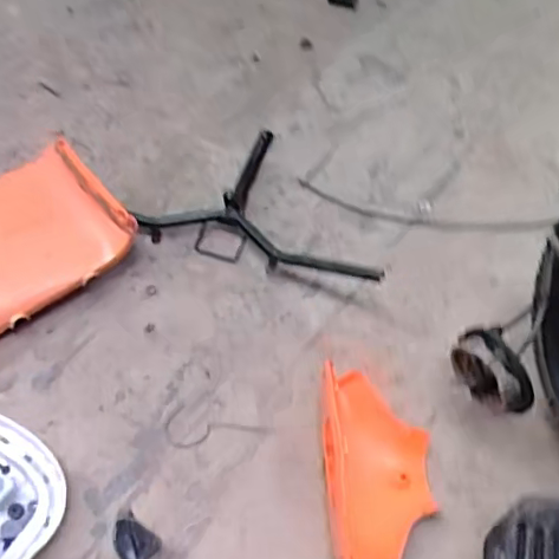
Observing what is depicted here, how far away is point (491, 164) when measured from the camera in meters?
1.30

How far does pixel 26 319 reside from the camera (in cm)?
101.2

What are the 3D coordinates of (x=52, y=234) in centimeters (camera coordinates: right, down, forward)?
(-33.8, -6.7, 103.2)

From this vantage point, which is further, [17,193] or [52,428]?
[17,193]

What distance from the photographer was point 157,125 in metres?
1.30

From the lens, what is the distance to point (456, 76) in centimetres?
141.8

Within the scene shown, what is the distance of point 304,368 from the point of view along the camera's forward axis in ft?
3.33

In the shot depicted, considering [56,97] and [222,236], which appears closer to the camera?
[222,236]

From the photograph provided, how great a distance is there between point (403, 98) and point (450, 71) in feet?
0.37

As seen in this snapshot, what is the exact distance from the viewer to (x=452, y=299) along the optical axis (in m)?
1.12

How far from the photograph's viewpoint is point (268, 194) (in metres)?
1.25

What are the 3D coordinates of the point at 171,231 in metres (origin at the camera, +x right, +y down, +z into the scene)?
(-0.179, -0.080, 1.148)

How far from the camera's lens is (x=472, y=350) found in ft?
2.87

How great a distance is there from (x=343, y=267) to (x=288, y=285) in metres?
0.10

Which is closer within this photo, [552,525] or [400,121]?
[552,525]

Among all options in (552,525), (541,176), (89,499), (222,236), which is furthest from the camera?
(541,176)

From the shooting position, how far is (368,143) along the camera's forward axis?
1.29 meters

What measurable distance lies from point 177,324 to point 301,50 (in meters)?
0.71

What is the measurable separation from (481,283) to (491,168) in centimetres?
23.6

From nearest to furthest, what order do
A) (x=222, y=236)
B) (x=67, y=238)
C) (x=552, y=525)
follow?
1. (x=552, y=525)
2. (x=67, y=238)
3. (x=222, y=236)

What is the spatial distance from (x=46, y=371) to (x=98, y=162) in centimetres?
42.3

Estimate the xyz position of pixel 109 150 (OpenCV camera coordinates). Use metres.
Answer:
(-0.307, -0.232, 1.252)

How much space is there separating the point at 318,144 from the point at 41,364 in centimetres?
63.1
